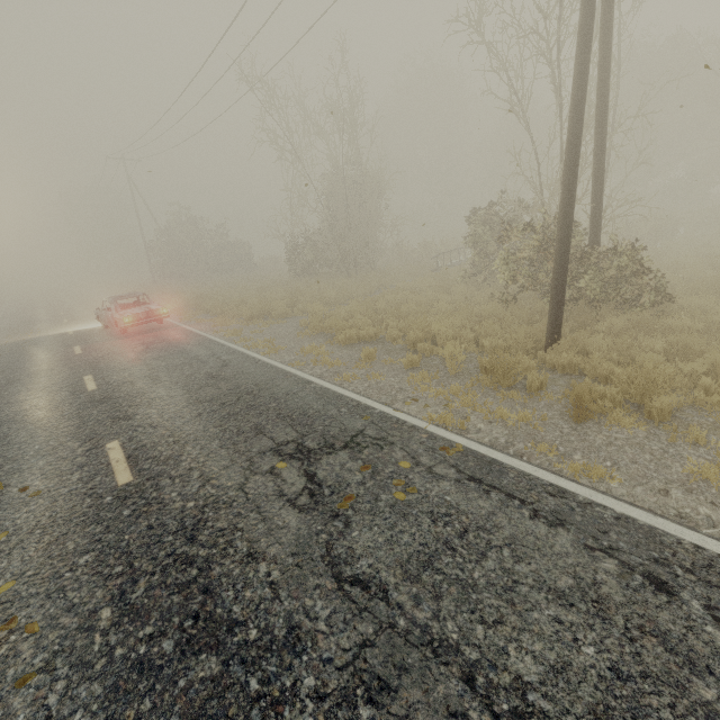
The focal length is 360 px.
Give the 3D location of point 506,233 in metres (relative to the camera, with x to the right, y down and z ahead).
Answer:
(4.13, -3.56, 10.12)

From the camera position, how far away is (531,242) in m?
9.30

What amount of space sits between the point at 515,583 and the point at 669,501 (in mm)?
2105

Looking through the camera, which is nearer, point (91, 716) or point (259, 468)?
point (91, 716)

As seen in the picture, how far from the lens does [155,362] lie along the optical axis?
393 inches

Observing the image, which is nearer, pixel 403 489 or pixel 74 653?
pixel 74 653

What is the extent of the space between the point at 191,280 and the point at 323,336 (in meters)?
27.3

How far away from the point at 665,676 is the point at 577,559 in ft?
2.80

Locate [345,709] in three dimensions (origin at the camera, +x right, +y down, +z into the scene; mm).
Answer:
(-87, 2157, 2223)

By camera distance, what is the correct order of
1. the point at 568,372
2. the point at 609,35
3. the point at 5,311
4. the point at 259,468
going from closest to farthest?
1. the point at 259,468
2. the point at 568,372
3. the point at 609,35
4. the point at 5,311

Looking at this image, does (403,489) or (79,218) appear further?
(79,218)

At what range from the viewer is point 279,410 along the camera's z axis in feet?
20.7

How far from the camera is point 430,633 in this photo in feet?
8.44

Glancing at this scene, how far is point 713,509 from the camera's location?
3547 millimetres

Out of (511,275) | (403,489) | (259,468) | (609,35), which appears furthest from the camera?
(511,275)

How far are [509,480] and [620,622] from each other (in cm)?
159

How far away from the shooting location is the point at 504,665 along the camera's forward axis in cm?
234

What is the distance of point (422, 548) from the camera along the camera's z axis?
129 inches

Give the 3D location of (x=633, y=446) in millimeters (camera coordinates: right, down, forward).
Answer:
(3484, 1094, 4578)

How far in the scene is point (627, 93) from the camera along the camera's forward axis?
27609mm

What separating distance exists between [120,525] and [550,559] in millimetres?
4382
